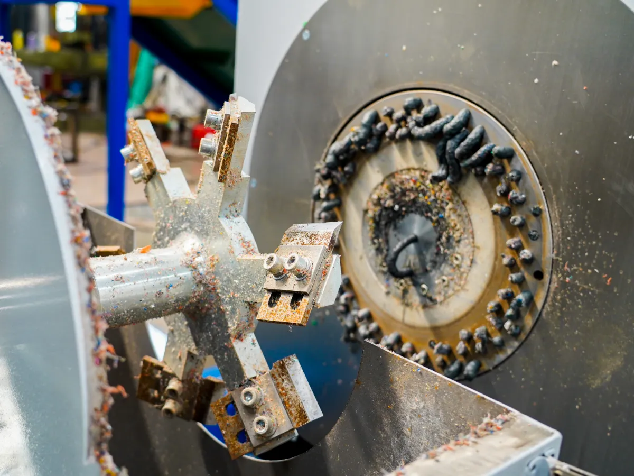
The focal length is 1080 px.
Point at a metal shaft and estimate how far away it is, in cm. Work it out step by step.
Position in the image: (145, 283)
Edge pixels: (96, 296), (202, 261)
Apparent size = √((202 − 96)² + (296 − 261)²) = 112 px
Actual size ≈ 7.5 cm
Distance from the camera = focal length × actual size / apparent size = 1080 × 7.5 / 112 = 72.3 cm
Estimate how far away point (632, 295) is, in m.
0.719
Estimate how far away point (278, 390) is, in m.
0.726
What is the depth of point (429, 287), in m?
0.849
